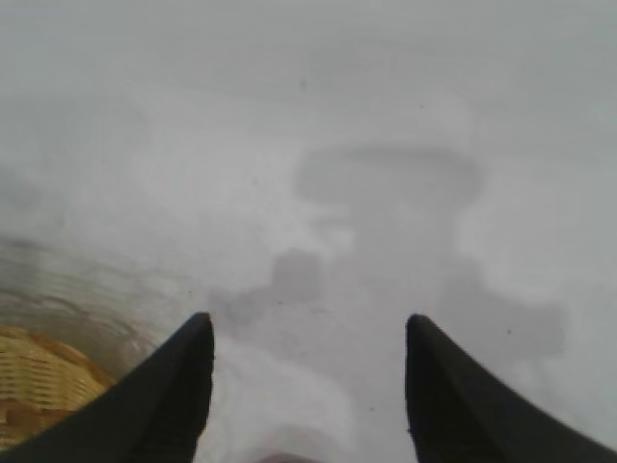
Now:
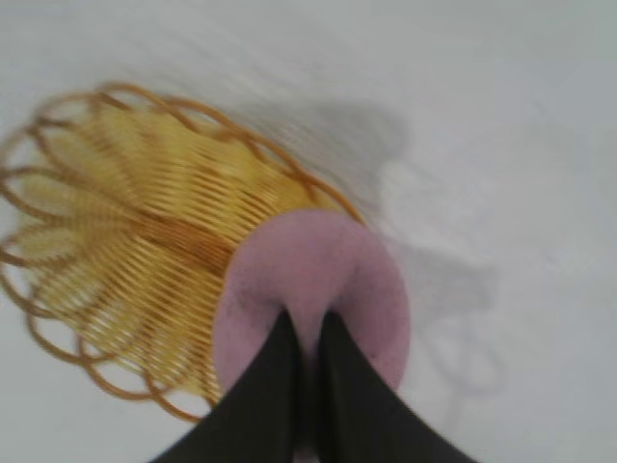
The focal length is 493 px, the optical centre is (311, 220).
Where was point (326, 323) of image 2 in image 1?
on the gripper
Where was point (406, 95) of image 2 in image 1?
[139, 227]
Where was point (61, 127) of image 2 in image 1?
out of view
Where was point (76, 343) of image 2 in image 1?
out of view
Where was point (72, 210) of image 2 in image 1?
out of view
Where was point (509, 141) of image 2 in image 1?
[238, 232]
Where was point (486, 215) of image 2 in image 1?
[246, 304]
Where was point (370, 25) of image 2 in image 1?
[90, 183]
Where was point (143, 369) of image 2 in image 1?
out of view
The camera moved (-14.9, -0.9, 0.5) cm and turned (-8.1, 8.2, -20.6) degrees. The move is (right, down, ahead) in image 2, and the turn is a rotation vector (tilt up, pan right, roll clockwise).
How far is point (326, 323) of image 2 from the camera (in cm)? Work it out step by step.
Same point in image 1: it moves with the camera, so can't triangulate
Depth by eye: about 11.3 cm
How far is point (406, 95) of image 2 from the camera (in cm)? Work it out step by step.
Same point in image 1: (139, 227)
Lens distortion: small
Without the rotation = (139, 227) rotated by (8.1, -8.2, 20.6) degrees = (75, 77)
Disparity in x = 75 - 406 = -331 px
Pixels from centre = 75 - 311 = -236 px
Depth = (focal length * move right - pixels from centre * move ahead) / disparity = (493 * (-14.9) - (-236) * 0.5) / (-331) = (-7345.7 - (-118)) / (-331) = -7227.7 / (-331) = 21.8 cm
